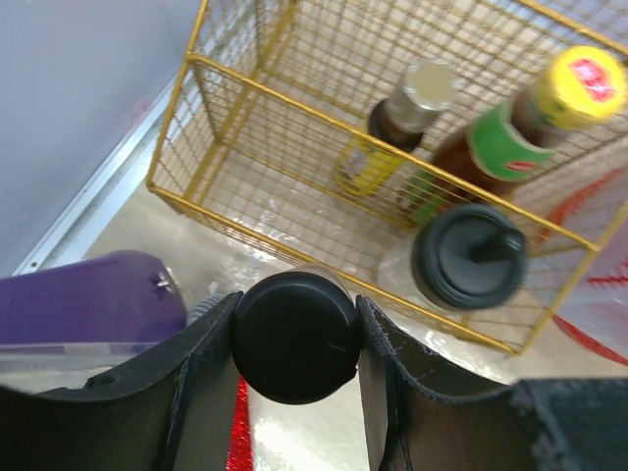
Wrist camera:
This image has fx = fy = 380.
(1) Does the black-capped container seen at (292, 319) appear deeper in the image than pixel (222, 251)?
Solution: no
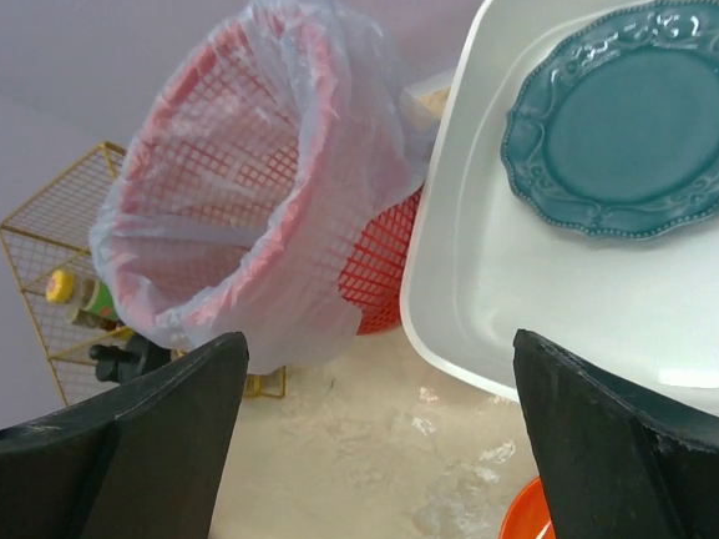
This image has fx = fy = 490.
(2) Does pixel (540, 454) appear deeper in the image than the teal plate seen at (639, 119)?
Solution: no
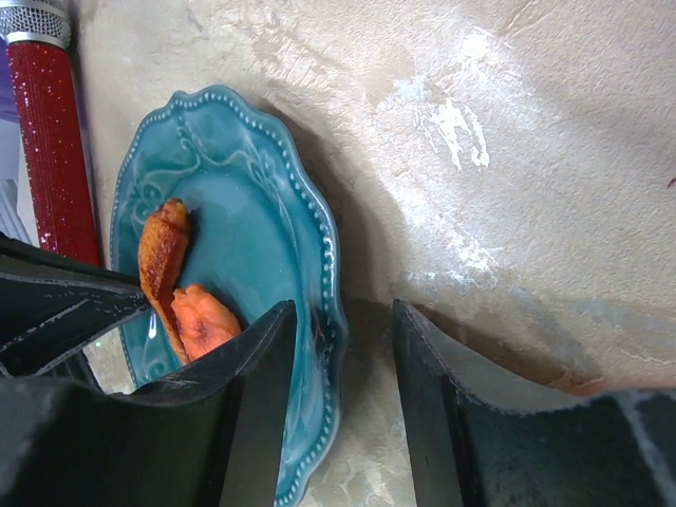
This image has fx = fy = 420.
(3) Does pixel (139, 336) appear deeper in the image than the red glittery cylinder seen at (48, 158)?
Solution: no
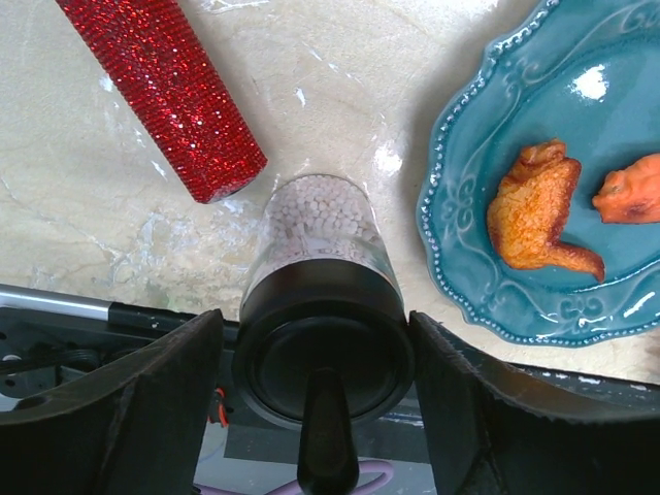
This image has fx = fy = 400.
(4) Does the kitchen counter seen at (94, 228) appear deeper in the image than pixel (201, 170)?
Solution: yes
